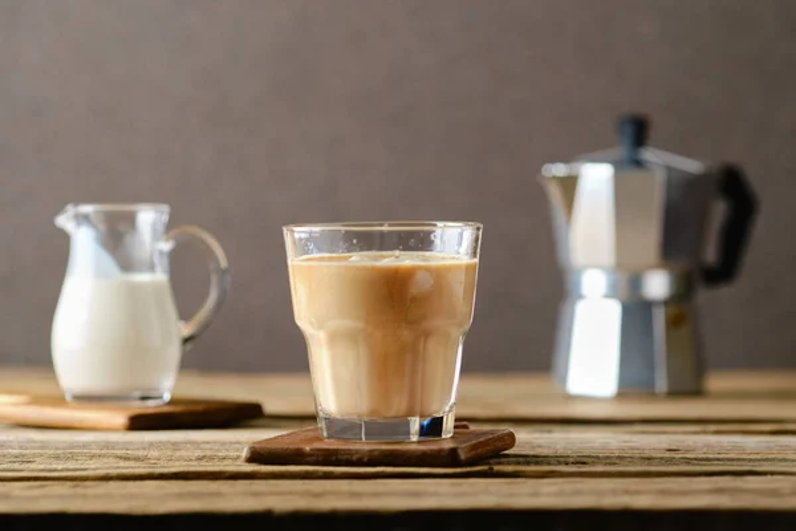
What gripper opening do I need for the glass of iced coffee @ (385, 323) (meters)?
0.099 meters or so.
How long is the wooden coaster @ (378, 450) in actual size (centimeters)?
About 12.0 centimeters.
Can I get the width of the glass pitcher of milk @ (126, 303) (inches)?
I'd put it at 4.4 inches.
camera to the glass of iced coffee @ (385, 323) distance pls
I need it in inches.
I'd estimate 32.4 inches.
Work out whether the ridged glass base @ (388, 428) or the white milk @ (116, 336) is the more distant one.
The white milk sits farther back.
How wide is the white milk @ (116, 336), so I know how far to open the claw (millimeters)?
It measures about 72 millimeters.
